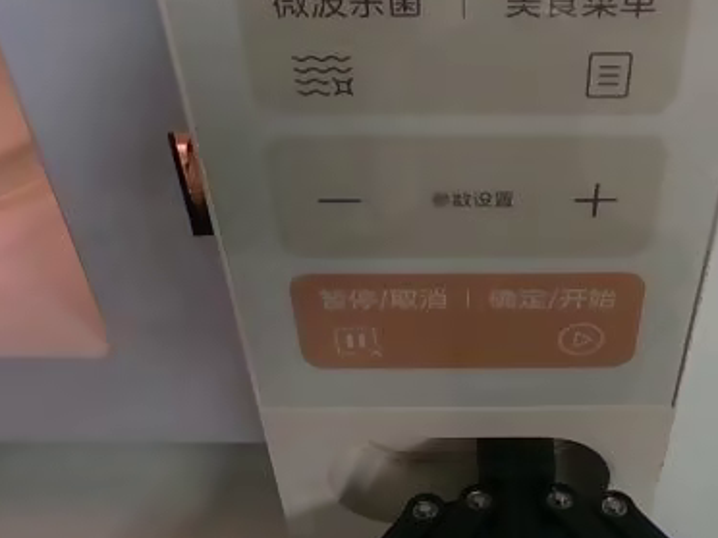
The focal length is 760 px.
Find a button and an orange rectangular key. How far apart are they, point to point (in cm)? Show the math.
Button: pixel (367, 477), depth ~ 15.7 cm
Orange rectangular key: pixel (468, 321), depth ~ 13.0 cm
Difference across the image ~ 4.4 cm
Depth difference = 15.7 - 13.0 = 2.7 cm
Distance = sqrt(difference across the image**2 + depth difference**2) = sqrt(4.4**2 + 2.7**2) = 5.2 cm
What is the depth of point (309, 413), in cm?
14.5
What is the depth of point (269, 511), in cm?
19.4
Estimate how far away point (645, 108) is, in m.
0.107
